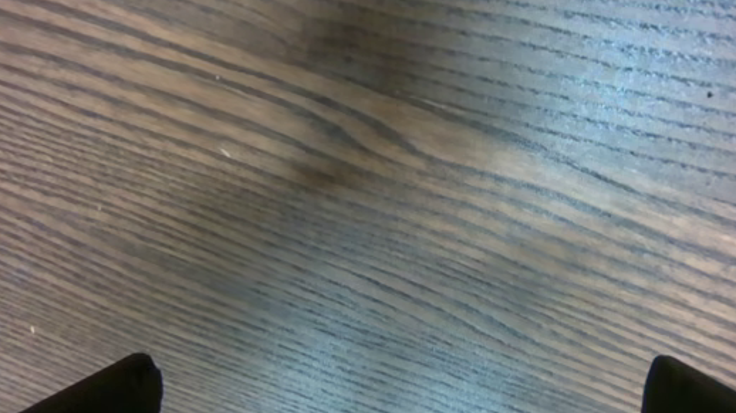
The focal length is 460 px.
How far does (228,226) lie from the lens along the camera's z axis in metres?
0.15

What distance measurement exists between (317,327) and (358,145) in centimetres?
6.2

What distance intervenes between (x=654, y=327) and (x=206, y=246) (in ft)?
0.47

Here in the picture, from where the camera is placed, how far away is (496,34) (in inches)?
4.98

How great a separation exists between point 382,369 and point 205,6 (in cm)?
12.6

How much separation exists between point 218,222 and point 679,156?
5.53 inches

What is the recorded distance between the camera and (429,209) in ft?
0.46

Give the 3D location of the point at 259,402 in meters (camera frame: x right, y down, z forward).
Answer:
(-0.038, 0.070, 0.164)

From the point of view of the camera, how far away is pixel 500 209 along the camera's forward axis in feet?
0.45

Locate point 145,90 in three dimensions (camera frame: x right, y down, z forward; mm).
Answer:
(-68, -36, 147)

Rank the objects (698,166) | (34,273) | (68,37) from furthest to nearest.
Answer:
(34,273) > (68,37) > (698,166)

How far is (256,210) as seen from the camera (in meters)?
0.15

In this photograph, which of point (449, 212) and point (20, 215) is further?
point (20, 215)

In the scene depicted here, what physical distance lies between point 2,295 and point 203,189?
0.299 feet

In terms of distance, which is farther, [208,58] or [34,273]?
[34,273]

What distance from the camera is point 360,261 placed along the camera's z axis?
14.7 cm

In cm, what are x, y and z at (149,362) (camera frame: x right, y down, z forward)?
(-4.3, 3.1, 9.2)

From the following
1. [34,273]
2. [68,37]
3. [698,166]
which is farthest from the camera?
[34,273]

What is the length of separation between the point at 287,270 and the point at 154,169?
5.3 cm

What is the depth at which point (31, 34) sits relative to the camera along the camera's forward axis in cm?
15.0

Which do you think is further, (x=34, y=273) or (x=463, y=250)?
(x=34, y=273)

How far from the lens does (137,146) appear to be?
15.2 centimetres

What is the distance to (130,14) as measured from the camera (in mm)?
143
